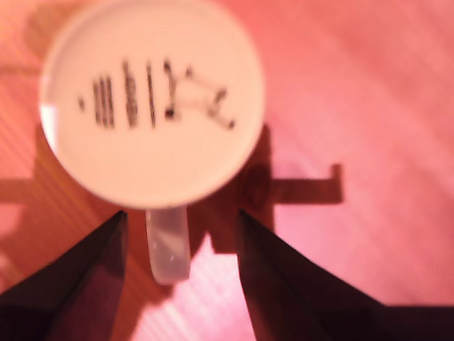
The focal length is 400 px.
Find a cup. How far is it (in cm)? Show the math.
Pixel: (152, 79)
Edge pixels: (83, 11), (224, 184)
Span in the image = sqrt((224 - 83)^2 + (184 - 11)^2) = 223 px
Actual span: about 7.1 cm
Distance = focal length * actual span / span in the image = 400 * 7.1 / 223 = 12.7 cm
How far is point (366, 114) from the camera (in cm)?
20.7
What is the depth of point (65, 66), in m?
0.130
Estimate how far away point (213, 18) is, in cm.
12.9
